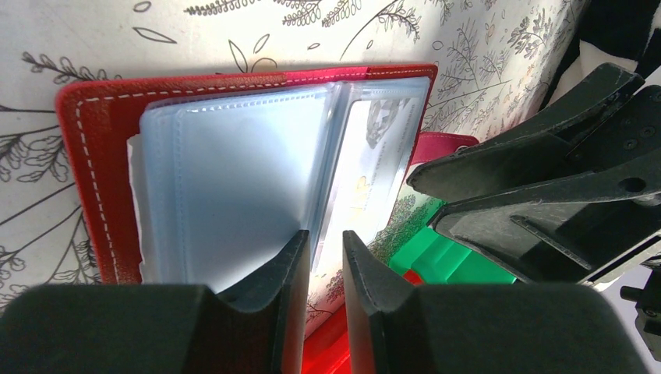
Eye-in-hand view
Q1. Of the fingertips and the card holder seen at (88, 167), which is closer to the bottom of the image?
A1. The fingertips

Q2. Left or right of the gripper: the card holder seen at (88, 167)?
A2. Left

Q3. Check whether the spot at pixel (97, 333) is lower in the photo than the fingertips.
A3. Yes

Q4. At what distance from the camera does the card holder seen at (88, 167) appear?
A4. 74 millimeters

